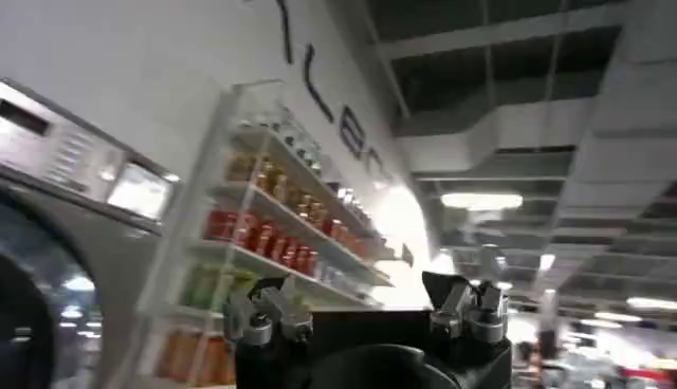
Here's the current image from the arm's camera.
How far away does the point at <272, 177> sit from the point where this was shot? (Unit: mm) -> 1837 mm
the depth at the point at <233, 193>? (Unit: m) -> 1.656 m
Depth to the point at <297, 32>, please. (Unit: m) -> 2.378 m
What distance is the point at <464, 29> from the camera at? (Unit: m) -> 2.865 m
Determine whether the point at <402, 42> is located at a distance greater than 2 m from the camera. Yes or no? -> yes
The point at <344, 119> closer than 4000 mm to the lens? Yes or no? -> yes
